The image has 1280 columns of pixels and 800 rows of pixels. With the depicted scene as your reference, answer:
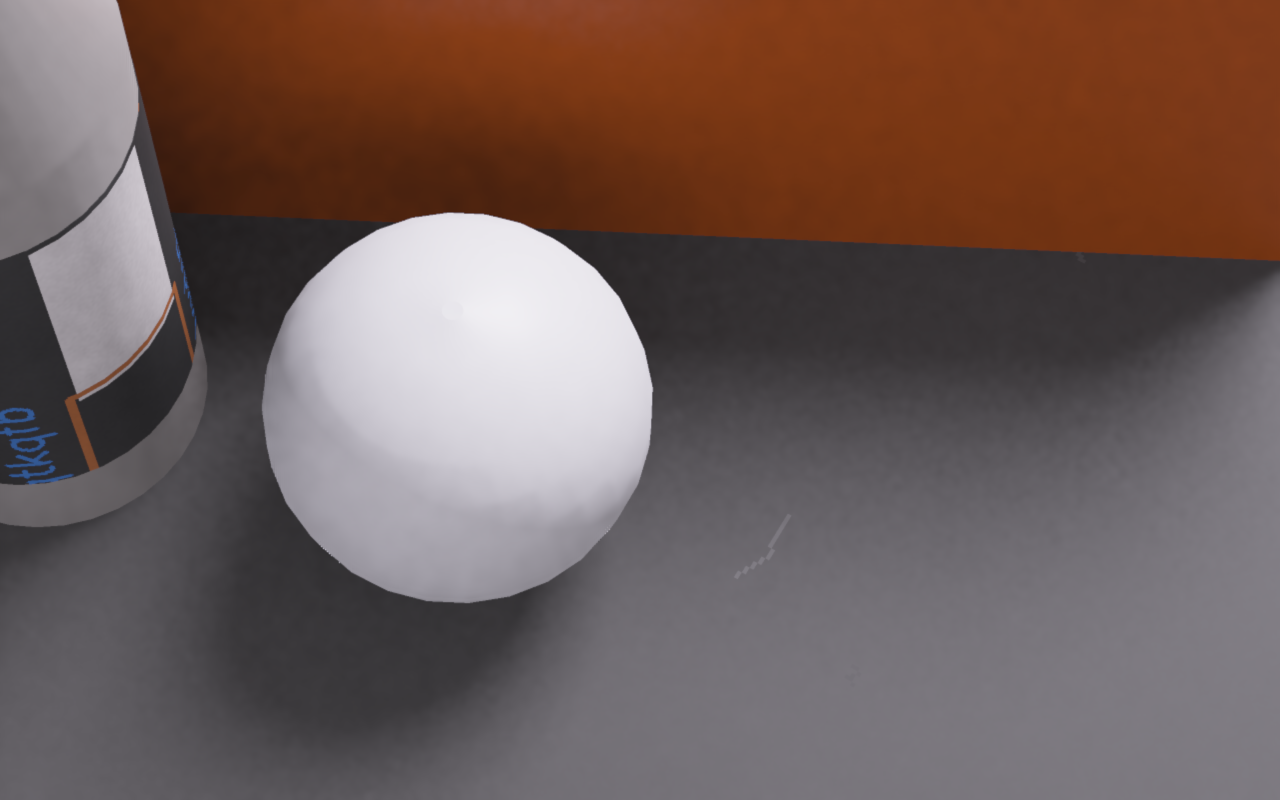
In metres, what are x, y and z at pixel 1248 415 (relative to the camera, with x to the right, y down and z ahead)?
(0.098, 0.002, 0.397)

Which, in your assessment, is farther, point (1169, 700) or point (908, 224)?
point (908, 224)

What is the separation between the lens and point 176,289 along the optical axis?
14.16 inches

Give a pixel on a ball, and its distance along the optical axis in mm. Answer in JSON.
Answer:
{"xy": [457, 408], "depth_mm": 332}

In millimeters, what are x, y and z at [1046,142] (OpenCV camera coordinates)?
(63, -40, 382)

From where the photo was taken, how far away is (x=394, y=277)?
34.0 cm

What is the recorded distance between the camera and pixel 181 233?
15.97 inches

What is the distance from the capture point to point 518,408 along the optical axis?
1.094 ft

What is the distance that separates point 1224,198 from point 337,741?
16.4 centimetres

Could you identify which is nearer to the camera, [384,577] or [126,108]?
[126,108]

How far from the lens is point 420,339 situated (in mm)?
333

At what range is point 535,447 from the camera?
1.099 feet

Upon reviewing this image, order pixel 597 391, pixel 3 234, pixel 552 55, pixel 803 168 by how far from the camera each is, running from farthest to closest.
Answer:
pixel 803 168 > pixel 552 55 > pixel 597 391 > pixel 3 234

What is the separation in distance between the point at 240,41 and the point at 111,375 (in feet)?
0.178

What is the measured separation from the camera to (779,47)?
14.26 inches

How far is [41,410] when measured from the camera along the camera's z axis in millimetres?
348

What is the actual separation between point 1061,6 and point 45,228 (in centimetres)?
14.5
